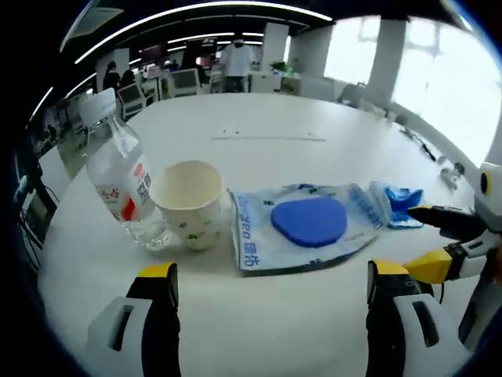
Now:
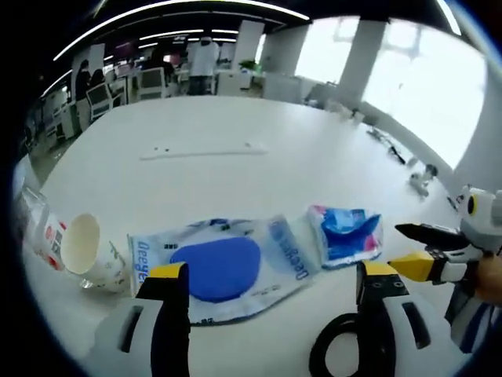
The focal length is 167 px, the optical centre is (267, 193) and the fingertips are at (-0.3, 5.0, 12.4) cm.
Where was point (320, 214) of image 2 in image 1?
[381, 186]
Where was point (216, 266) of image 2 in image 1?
[313, 218]
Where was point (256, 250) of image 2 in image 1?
[342, 208]
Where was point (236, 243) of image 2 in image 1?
[324, 203]
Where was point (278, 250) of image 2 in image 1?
[358, 208]
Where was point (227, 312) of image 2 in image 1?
[329, 254]
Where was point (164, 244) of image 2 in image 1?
[263, 200]
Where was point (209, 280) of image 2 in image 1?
[309, 230]
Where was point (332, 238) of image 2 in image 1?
[393, 204]
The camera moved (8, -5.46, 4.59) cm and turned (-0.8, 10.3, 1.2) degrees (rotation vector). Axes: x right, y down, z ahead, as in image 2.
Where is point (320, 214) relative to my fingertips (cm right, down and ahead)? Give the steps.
Match in image 1: (381, 186)
Lens distortion: too large to triangulate
Depth ≈ 25.8 cm
Right of the camera ≈ 8.6 cm
Down from the camera ≈ 3.4 cm
From the fingertips = (right, down, depth) - fingertips = (8.6, 3.4, 25.8) - (-0.3, 5.0, 12.4) = (8.9, -1.6, 13.4) cm
Would closing now pinch that exact spot? no
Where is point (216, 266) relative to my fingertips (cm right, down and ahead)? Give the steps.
Match in image 1: (313, 218)
Lens distortion: too large to triangulate
Depth ≈ 16.8 cm
Right of the camera ≈ -5.7 cm
Down from the camera ≈ 8.2 cm
From the fingertips = (right, down, depth) - fingertips = (-5.7, 8.2, 16.8) - (-0.3, 5.0, 12.4) = (-5.4, 3.2, 4.4) cm
Would closing now pinch that exact spot? no
